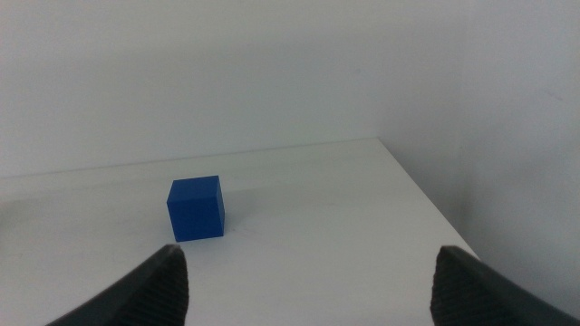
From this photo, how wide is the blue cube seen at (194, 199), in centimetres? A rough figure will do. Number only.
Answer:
6
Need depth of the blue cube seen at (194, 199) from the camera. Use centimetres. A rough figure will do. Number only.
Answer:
43
